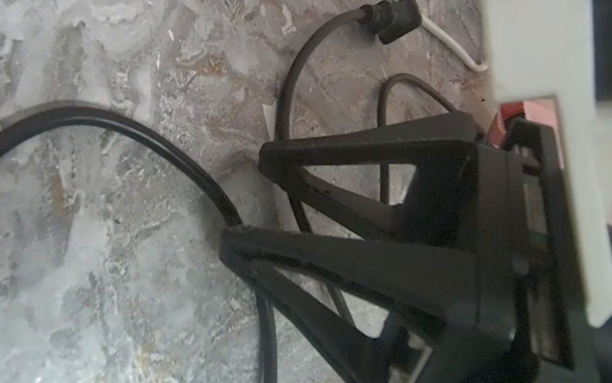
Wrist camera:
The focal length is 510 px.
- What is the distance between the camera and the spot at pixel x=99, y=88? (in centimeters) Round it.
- 15 centimeters
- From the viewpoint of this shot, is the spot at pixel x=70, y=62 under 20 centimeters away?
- Yes
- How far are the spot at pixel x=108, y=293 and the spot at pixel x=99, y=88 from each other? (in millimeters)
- 57 millimeters
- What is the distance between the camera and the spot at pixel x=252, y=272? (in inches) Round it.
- 7 inches
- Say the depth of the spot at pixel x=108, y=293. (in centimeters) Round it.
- 15 centimeters
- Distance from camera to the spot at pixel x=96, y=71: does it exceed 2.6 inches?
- Yes
